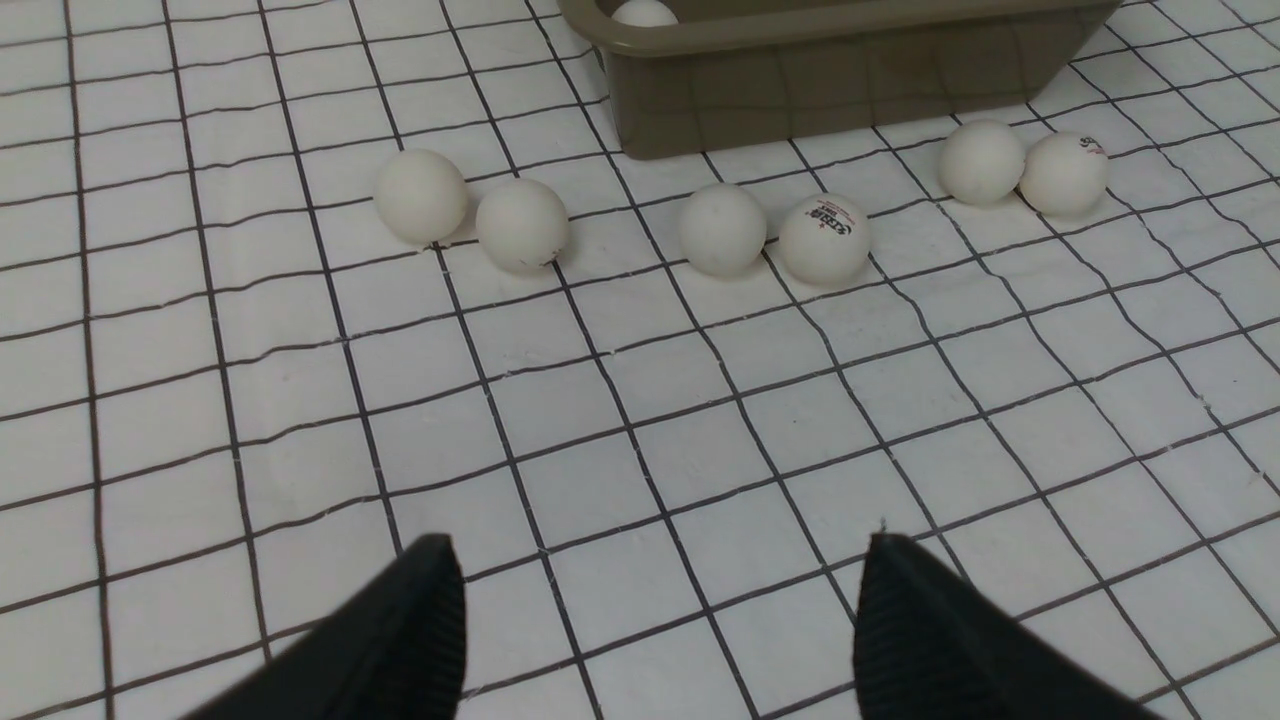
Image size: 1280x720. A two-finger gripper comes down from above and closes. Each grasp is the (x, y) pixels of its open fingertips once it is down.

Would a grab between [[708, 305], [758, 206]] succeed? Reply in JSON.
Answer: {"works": true}

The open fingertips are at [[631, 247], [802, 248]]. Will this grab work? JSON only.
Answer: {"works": false, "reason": "blocked"}

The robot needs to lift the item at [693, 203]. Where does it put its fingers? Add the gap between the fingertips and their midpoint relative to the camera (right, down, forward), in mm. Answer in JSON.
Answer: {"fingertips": [[663, 288], [771, 212]], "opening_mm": 74, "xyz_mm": [35, -57, 417]}

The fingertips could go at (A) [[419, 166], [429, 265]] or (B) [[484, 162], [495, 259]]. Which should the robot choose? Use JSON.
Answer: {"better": "A", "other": "slips"}

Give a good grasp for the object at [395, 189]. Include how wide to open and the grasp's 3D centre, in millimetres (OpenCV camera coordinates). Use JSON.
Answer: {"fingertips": [[324, 217], [500, 174]], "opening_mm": 83, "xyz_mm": [-106, -82, 420]}

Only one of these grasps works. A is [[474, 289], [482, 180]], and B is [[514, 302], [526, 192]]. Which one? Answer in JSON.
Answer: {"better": "B", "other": "slips"}

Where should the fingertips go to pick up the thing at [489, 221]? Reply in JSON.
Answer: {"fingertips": [[450, 261], [596, 236]]}

